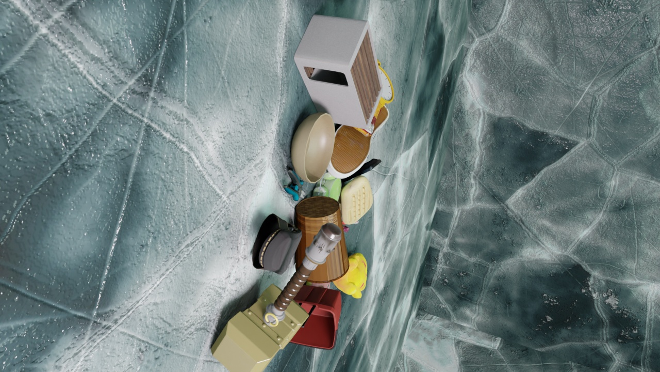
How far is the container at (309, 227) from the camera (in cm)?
111.4
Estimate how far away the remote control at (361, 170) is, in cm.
128.1
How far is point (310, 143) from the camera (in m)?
0.99
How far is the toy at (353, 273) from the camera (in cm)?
151.0
